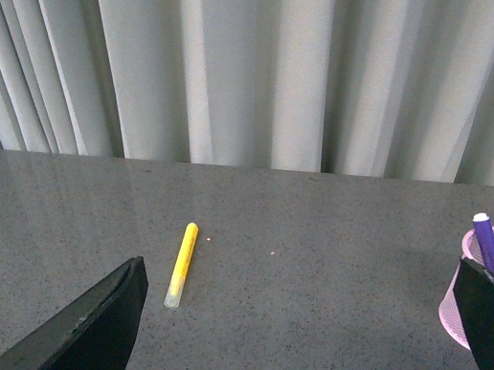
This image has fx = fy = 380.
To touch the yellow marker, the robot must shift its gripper 10.2 centimetres to the left, 23.0 centimetres down and 23.4 centimetres forward.
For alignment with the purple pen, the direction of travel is right.
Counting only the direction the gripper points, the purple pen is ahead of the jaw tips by 22.1 centimetres.
